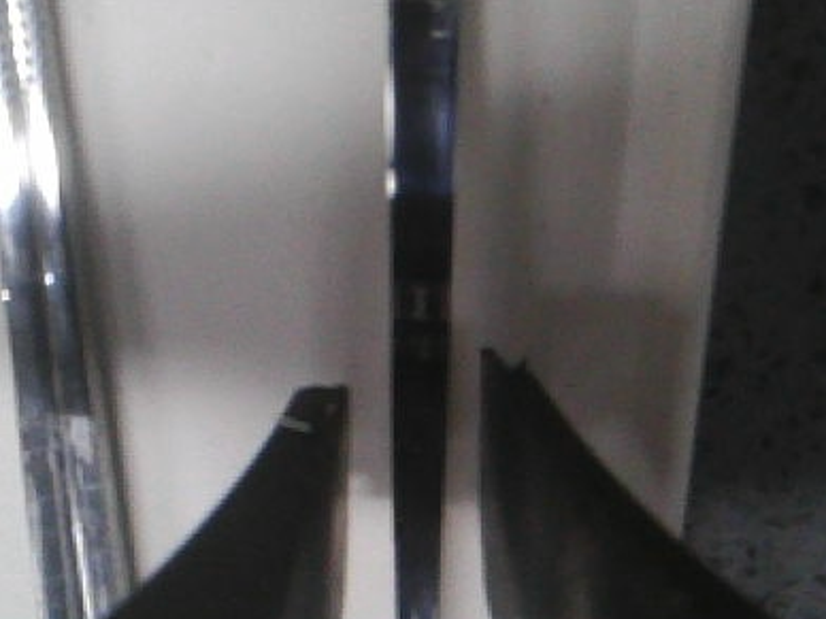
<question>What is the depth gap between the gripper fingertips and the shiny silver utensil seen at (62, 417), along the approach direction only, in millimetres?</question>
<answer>Still 15mm.</answer>
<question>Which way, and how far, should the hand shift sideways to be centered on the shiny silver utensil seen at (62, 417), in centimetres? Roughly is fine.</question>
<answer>5cm left, approximately.</answer>
